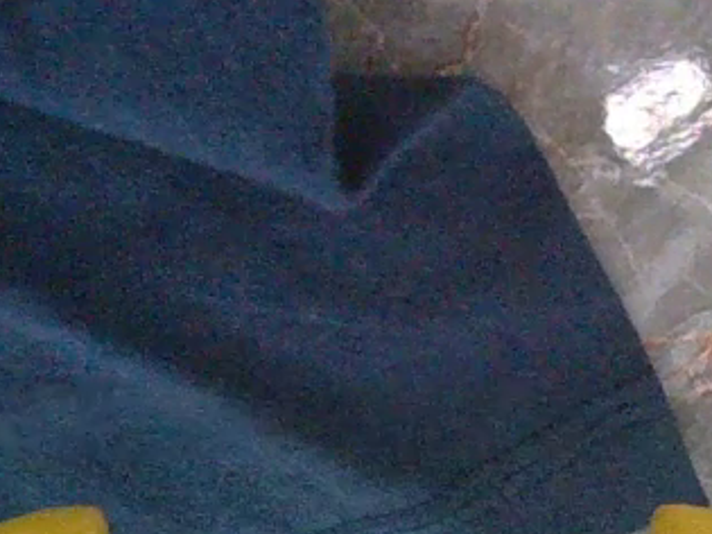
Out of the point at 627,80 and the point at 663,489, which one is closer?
the point at 627,80

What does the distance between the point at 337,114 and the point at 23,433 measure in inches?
2.60

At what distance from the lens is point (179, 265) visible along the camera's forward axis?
117mm

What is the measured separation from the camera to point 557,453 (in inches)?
5.24

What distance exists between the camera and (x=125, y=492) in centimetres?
13.5

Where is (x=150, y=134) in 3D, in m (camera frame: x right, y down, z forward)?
(-0.024, -0.016, 0.103)

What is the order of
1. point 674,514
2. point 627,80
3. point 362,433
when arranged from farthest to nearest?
point 362,433 > point 627,80 > point 674,514

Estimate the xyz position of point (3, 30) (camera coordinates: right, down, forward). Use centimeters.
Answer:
(-4.0, -2.7, 9.8)

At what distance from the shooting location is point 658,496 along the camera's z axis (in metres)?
0.138

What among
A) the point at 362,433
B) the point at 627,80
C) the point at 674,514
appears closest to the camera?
the point at 674,514

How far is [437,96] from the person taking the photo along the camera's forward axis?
106mm

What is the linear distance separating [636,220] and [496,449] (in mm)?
40

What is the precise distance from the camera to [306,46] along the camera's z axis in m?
0.098

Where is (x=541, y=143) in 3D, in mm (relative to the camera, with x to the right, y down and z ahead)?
(24, -16, 112)

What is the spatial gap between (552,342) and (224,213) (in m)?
0.049

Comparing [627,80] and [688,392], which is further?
[688,392]

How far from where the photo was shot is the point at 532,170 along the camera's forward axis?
0.367ft

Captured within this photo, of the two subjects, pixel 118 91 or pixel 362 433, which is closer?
pixel 118 91

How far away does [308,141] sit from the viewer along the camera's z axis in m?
0.102

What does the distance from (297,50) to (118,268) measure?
3.9 centimetres

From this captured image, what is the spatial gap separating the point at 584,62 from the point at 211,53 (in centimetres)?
4.5

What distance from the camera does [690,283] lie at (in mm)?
123

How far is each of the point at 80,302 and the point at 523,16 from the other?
67 millimetres
